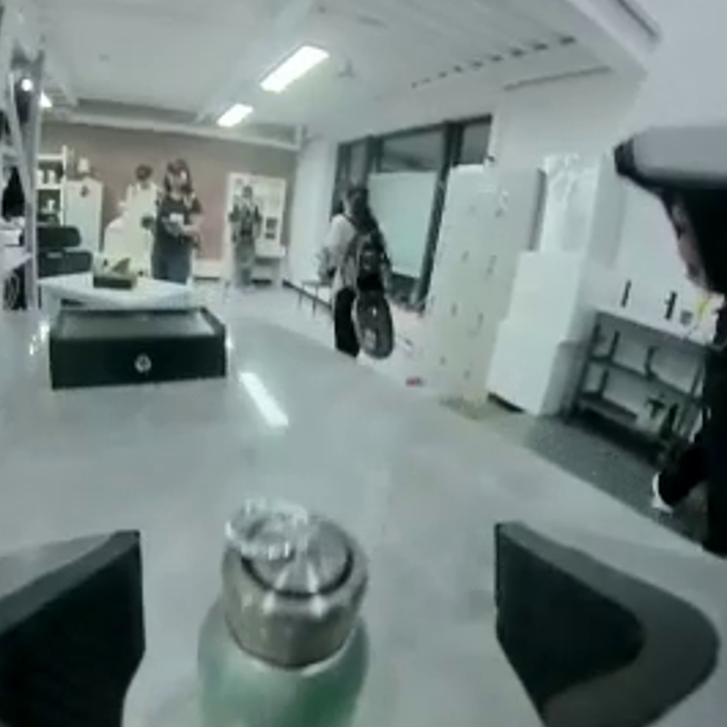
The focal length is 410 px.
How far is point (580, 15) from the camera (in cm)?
176.5
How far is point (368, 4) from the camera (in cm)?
256.4
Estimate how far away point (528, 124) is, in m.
3.092
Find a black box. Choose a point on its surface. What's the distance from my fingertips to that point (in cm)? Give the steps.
Where the fingertips would meet: pixel (353, 523), depth ≈ 11.0 cm
Black box: pixel (94, 344), depth ≈ 50.5 cm
Ahead = object depth − fingertip depth = 50.5 − 11.0 = 39.5 cm
Right of the fingertips ≈ -31.0 cm
Down from the fingertips ≈ -3.8 cm
Total distance = √(ahead² + right² + down²) = √(39.5² + (-31.0)² + (-3.8)²) = 50.4 cm
